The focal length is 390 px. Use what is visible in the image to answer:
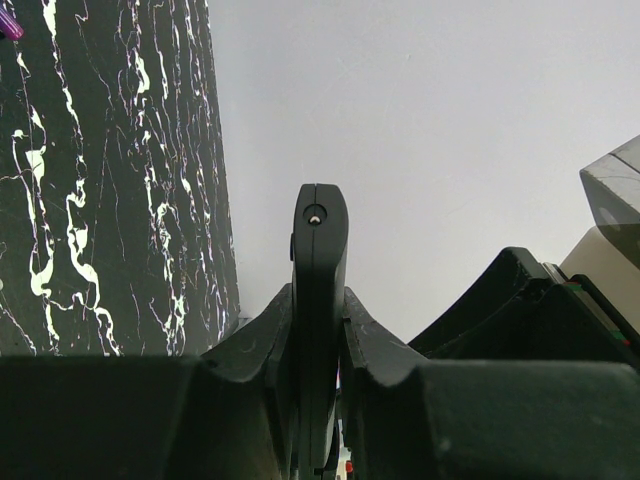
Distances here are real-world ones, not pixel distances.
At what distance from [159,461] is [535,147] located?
0.799 metres

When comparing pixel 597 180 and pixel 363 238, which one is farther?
pixel 363 238

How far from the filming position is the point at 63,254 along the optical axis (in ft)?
0.881

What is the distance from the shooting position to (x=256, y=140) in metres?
0.723

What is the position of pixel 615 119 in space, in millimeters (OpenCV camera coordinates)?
(516, -218, 677)

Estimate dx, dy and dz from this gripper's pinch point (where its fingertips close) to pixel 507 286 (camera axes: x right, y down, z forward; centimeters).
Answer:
(8.0, -0.1, 1.5)

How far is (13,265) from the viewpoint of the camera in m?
0.227

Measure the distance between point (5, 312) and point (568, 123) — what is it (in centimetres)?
81.3

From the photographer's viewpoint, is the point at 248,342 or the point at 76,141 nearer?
the point at 248,342

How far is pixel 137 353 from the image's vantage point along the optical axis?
356 millimetres

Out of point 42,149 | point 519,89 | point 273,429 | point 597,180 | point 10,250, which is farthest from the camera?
point 519,89

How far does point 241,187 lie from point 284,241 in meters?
0.131

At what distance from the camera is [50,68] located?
26.6cm

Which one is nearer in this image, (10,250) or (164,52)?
(10,250)

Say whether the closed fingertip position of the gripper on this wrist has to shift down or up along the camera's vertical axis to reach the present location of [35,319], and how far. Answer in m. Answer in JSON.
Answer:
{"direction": "down", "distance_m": 0.028}

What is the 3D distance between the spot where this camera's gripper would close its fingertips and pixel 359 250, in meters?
0.610

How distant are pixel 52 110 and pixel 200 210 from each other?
27.5 centimetres

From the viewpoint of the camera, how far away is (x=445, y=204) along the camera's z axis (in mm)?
728

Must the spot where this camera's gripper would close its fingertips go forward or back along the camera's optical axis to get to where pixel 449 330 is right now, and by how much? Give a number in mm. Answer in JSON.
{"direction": "forward", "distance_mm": 28}

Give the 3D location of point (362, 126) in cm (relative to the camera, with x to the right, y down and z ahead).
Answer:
(7.5, -21.3, 70.9)

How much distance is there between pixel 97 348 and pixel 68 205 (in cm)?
11.1

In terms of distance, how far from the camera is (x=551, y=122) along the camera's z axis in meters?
0.686

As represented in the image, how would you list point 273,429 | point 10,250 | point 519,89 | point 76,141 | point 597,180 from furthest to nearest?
1. point 519,89
2. point 76,141
3. point 10,250
4. point 597,180
5. point 273,429

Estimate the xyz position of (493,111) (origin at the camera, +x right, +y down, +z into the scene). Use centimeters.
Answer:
(30.6, -23.5, 68.9)

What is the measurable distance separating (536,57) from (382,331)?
75.3 cm

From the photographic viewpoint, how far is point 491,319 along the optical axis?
0.547 feet

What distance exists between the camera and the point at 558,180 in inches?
27.75
